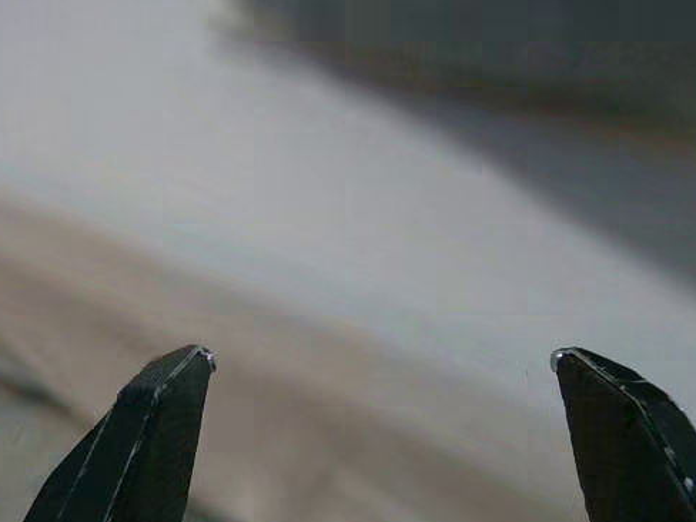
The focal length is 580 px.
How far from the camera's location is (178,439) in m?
0.087

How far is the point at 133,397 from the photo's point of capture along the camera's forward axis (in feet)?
0.274

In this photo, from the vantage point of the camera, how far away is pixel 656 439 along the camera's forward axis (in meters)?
0.076

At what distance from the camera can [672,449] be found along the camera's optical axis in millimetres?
74

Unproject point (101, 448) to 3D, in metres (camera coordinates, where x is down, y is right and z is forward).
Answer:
(0.024, -0.032, 0.075)

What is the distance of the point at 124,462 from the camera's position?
0.237 ft

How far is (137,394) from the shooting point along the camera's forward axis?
0.275 feet

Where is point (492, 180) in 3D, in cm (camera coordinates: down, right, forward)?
(-3.8, 6.9, 28.0)

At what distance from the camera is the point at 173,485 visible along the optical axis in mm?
84

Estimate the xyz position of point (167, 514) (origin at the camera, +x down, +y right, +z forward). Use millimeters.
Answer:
(36, -26, 81)

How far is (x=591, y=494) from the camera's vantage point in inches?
3.59

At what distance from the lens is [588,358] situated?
10.1 cm
